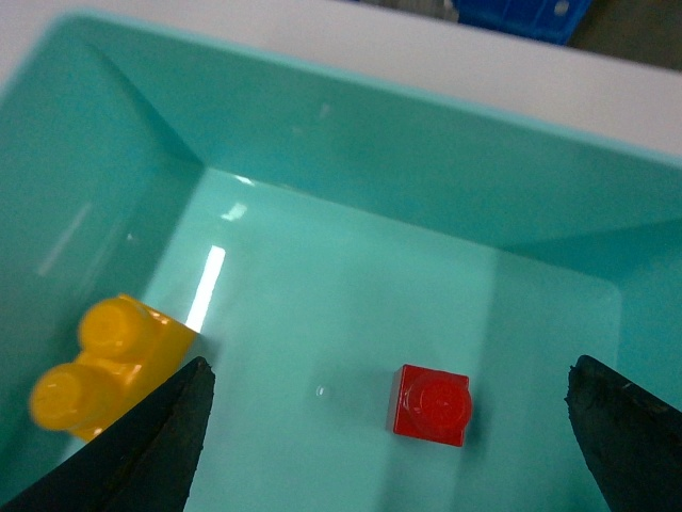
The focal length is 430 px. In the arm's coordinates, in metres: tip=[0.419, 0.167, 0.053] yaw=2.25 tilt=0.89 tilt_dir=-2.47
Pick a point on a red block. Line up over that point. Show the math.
Red block: pixel (433, 404)
Spot straight below the gripper: (363, 400)
Error right in the image ≈ 0.027 m
Error up in the image ≈ -0.005 m
Image right, in the arm's axes = (cos(yaw), sin(yaw)) = (cos(2.25), sin(2.25)) = (-0.628, 0.778)
Image up, in the arm's axes = (-sin(yaw), cos(yaw)) = (-0.778, -0.628)
Move = error right * image right + error up * image up = 0.027 * (-0.628, 0.778) + (-0.005) * (-0.778, -0.628) = (-0.013, 0.024) m
Target = tip + move = (0.419, 0.167) + (-0.013, 0.024) = (0.406, 0.191) m
Length of the move = sqrt((-0.013)^2 + 0.024^2) = 0.027 m
Lined up before moving (within 0.02 m)? 0.027 >= 0.02, so no
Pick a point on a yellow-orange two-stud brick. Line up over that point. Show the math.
Yellow-orange two-stud brick: pixel (100, 362)
Spot straight below the gripper: (363, 400)
Error right in the image ≈ -0.118 m
Error up in the image ≈ 0.012 m
Image right, in the arm's axes = (cos(yaw), sin(yaw)) = (cos(2.25), sin(2.25)) = (-0.628, 0.778)
Image up, in the arm's axes = (-sin(yaw), cos(yaw)) = (-0.778, -0.628)
Move = error right * image right + error up * image up = -0.118 * (-0.628, 0.778) + 0.012 * (-0.778, -0.628) = (0.065, -0.099) m
Target = tip + move = (0.419, 0.167) + (0.065, -0.099) = (0.484, 0.068) m
Length of the move = sqrt(0.065^2 + (-0.099)^2) = 0.118 m
Lined up before moving (within 0.02 m)? 0.118 >= 0.02, so no
